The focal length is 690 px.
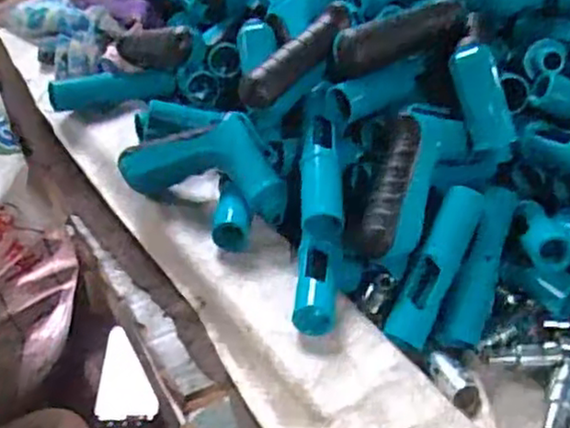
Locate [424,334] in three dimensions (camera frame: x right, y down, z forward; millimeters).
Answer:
(94, 82, 467)

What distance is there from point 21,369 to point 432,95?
20.63 inches

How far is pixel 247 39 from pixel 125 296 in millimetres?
229

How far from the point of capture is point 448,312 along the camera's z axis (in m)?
0.478

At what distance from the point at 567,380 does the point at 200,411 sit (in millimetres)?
251

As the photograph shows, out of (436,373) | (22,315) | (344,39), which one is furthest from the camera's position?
(22,315)

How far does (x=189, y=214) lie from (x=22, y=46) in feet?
1.139

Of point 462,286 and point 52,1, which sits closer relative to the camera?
point 462,286

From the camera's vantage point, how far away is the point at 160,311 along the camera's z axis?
0.528 meters

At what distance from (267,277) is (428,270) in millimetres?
116

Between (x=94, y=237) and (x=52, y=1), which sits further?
(x=52, y=1)

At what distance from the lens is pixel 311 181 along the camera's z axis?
50.0 centimetres

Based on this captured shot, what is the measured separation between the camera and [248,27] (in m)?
0.568

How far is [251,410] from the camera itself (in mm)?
453

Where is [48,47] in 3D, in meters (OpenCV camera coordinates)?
(-0.252, -0.178, 0.739)

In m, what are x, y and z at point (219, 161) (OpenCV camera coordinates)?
(-0.051, -0.041, 0.536)

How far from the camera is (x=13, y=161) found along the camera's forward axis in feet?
2.014

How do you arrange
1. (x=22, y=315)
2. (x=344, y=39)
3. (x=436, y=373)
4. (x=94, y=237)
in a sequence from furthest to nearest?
(x=22, y=315), (x=94, y=237), (x=344, y=39), (x=436, y=373)

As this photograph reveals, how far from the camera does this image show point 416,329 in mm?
468

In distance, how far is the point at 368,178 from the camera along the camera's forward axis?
0.517 m

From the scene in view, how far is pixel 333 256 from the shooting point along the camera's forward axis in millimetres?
486

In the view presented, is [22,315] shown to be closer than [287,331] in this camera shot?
No

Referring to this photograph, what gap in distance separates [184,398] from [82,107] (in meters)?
0.321
